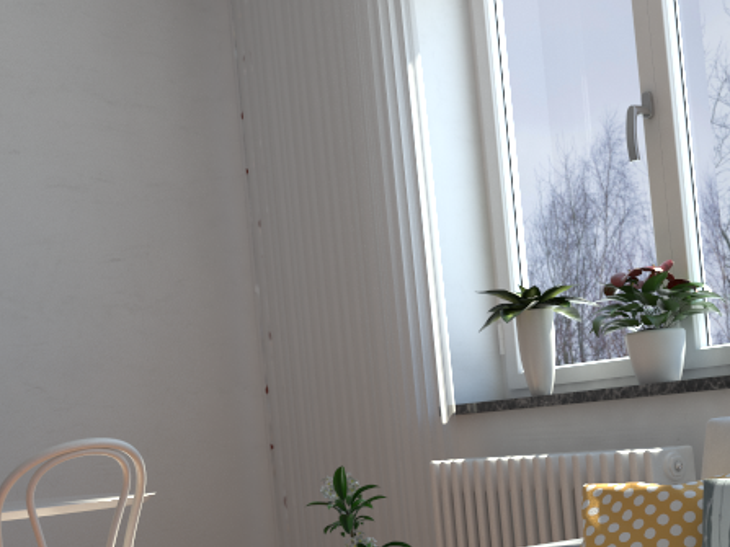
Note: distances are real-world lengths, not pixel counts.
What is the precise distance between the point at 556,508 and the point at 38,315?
202cm

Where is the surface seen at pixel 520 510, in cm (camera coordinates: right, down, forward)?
(40, 61, 370)

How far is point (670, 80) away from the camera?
3851 millimetres

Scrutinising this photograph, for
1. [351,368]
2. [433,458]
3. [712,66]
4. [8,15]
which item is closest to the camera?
[712,66]

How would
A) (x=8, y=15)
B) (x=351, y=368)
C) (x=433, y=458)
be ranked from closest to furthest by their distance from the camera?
(x=433, y=458) < (x=351, y=368) < (x=8, y=15)

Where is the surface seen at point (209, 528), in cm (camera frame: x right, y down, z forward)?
(-54, 89, 503)

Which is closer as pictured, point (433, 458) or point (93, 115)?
point (433, 458)

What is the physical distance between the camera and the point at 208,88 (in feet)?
17.3

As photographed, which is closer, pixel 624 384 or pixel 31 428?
pixel 624 384

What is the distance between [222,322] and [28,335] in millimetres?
729

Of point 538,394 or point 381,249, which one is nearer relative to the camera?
point 538,394

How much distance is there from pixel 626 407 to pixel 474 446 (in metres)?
0.64

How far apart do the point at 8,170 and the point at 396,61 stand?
4.53 ft

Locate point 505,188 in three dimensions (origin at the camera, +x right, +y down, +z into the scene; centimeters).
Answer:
(43, -26, 443)

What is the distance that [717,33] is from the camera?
376 centimetres

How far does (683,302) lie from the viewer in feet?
12.3

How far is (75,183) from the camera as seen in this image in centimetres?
494

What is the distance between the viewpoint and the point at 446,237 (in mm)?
4394

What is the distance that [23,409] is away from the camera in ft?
15.5

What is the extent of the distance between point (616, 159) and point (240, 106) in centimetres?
174

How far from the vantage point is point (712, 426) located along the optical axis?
3028 millimetres

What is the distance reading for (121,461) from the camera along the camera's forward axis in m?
3.25

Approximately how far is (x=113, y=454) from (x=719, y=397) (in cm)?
142
